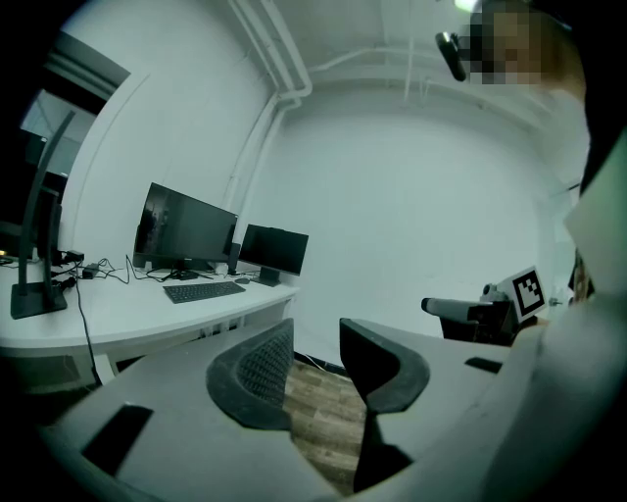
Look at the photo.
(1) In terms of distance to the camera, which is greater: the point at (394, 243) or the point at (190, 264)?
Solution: The point at (394, 243).
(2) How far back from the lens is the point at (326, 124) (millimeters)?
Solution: About 1436 millimeters.
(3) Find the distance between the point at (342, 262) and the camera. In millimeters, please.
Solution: About 1230 millimeters.
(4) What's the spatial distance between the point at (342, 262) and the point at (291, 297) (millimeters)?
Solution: About 506 millimeters.
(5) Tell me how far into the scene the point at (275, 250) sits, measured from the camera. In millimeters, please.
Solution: About 1126 millimeters.
